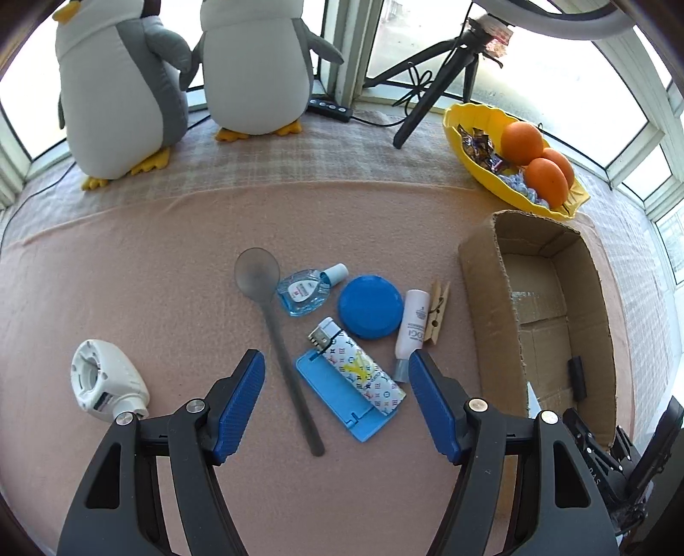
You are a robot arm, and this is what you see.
the patterned lighter how wide
Answer: around 0.8 inches
Could you check which is nearer to the camera, the yellow dish or the grey metal spoon?
Answer: the grey metal spoon
